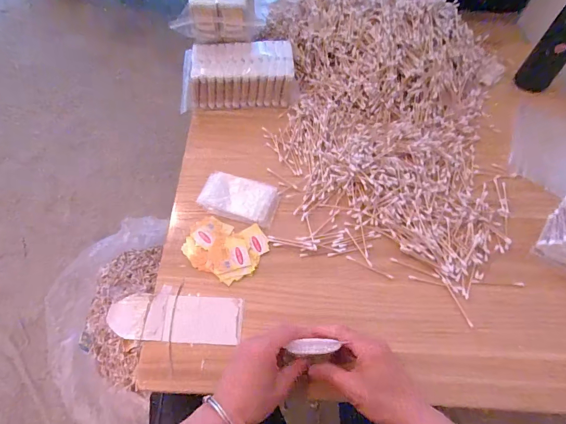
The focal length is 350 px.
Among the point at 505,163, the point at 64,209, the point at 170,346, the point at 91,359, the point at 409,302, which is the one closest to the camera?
the point at 170,346

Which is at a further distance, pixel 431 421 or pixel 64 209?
pixel 64 209

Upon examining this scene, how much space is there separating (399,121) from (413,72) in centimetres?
9.7

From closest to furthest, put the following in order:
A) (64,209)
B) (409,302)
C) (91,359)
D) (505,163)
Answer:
(409,302), (505,163), (91,359), (64,209)

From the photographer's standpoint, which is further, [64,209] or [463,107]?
[64,209]

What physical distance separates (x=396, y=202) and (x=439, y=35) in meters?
0.360

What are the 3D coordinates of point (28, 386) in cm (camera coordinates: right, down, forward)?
(-72.6, 49.7, 93.5)

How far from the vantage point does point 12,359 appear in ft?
3.183

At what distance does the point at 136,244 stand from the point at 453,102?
2.378 feet

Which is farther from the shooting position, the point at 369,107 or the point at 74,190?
the point at 74,190

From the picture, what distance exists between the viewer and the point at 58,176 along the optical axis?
1.303 m

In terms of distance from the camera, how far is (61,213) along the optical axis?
1.223 meters

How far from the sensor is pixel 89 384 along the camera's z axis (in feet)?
2.591

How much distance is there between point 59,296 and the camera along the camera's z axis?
77.0 centimetres

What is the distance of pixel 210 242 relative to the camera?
52.5 cm

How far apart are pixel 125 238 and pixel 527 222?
775 millimetres

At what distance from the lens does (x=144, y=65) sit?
166.4 centimetres

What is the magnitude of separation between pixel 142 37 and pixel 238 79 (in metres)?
1.420

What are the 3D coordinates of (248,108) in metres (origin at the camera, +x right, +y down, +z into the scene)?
(-0.071, -0.212, 0.706)

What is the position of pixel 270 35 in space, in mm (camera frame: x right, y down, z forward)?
(-32, -408, 803)

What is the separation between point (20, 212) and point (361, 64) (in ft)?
4.098

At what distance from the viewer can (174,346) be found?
44.6 cm

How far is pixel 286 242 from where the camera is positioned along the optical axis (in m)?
0.531
